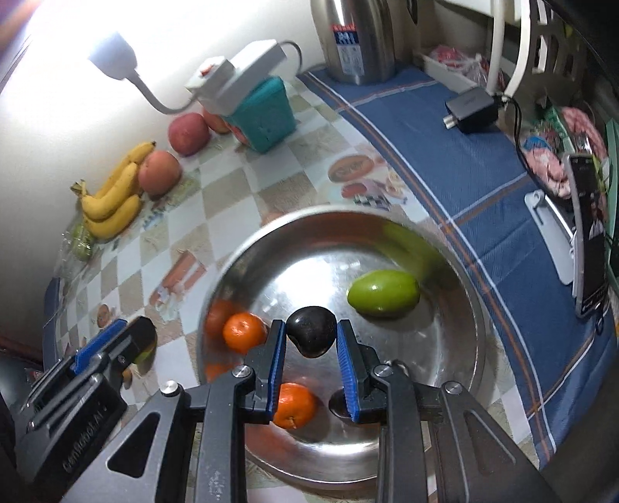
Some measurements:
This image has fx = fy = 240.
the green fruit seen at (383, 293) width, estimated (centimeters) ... 3.9
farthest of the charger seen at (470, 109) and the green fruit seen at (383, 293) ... charger
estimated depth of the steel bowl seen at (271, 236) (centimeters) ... 21.1
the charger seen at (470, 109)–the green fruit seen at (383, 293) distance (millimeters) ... 261
